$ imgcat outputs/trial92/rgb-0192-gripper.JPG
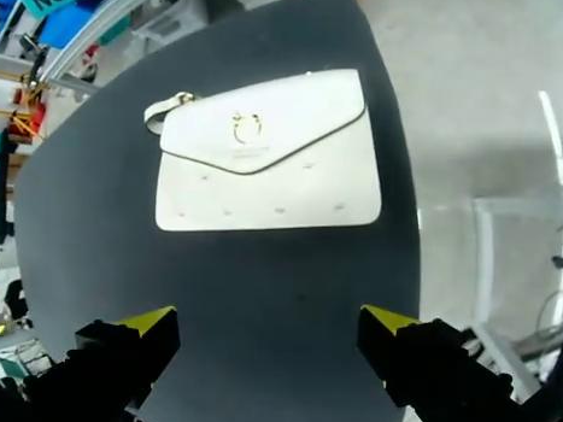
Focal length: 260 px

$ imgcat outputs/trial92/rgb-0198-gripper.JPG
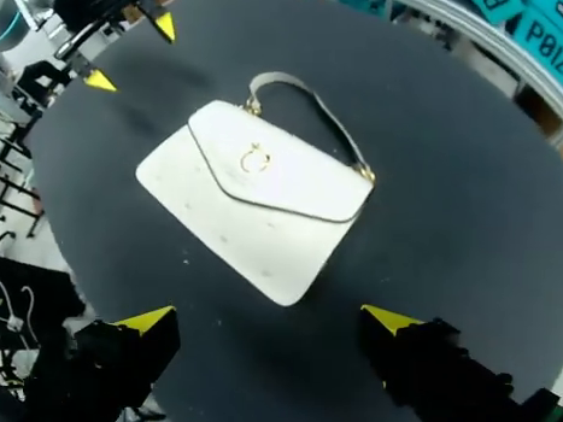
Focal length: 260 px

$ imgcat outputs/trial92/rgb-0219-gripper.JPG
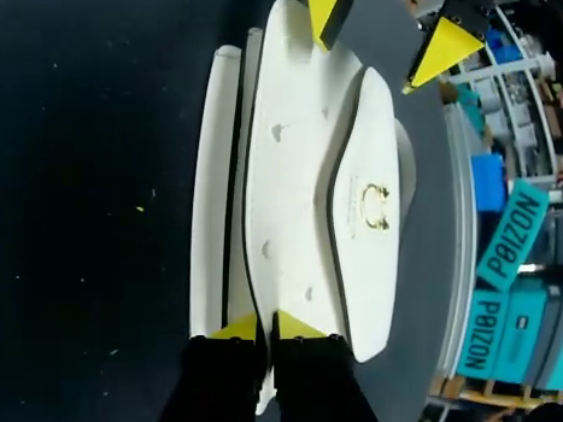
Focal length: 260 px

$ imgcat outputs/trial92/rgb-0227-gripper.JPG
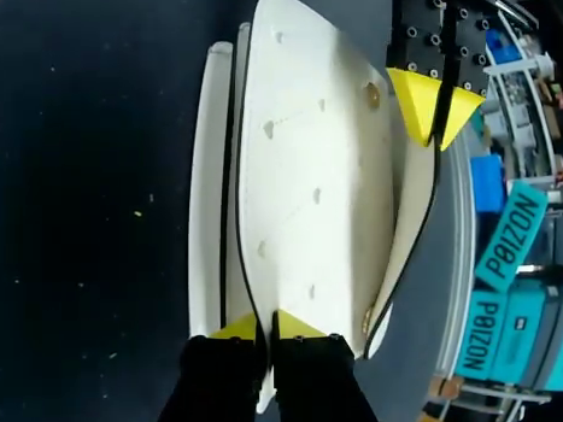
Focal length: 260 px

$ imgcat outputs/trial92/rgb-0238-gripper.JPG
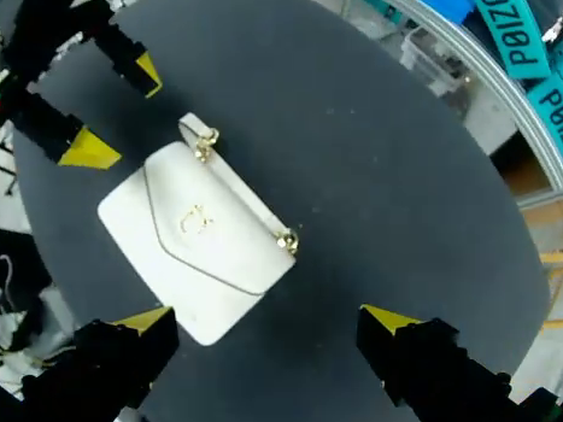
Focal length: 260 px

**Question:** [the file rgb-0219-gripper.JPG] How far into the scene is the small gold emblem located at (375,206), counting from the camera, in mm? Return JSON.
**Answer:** {"value_mm": 150}

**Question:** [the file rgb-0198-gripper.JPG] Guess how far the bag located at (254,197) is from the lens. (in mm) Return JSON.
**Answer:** {"value_mm": 206}

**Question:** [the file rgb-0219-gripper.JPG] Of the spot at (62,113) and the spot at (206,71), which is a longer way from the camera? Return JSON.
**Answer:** {"value": "spot at (206,71)"}

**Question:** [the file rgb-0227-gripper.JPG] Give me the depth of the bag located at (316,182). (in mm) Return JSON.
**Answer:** {"value_mm": 128}

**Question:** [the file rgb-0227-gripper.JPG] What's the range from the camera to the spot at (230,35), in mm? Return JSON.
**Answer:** {"value_mm": 142}

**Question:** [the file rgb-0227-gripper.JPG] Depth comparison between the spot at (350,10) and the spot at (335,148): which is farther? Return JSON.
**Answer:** {"value": "spot at (350,10)"}

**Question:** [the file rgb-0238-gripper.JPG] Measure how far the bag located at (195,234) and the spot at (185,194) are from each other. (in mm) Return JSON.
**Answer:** {"value_mm": 44}

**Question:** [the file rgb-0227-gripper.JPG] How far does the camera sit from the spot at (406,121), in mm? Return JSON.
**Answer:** {"value_mm": 119}

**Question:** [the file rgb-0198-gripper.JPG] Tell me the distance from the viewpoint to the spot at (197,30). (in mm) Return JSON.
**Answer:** {"value_mm": 403}

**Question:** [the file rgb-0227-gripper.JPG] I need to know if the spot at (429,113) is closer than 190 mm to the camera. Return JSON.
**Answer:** {"value": true}

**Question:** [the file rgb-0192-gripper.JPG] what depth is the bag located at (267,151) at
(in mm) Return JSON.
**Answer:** {"value_mm": 195}

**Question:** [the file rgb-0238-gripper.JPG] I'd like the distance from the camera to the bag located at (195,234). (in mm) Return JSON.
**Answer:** {"value_mm": 240}

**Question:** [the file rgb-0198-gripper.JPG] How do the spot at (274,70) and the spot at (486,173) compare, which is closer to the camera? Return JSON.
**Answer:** {"value": "spot at (486,173)"}

